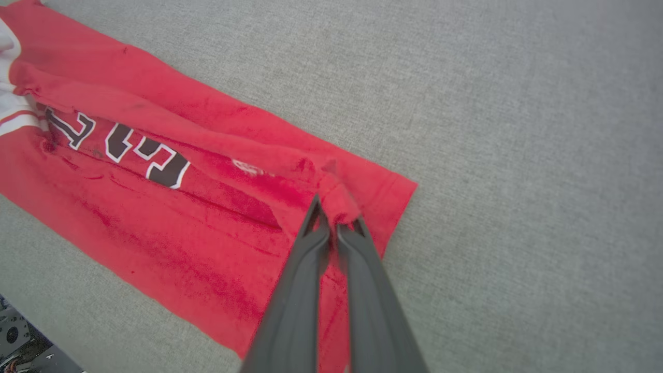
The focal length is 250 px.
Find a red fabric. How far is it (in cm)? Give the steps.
Position in the image: (171, 228)
Edge pixels: (120, 277), (212, 88)
Apparent span = √((212 - 120)² + (277 - 88)²) = 210 px
Actual span ≈ 14.6 cm
Depth = focal length × actual span / apparent span = 250 × 14.6 / 210 = 17.4 cm
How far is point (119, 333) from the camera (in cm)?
16.6
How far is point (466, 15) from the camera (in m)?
0.203
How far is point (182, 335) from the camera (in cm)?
15.8
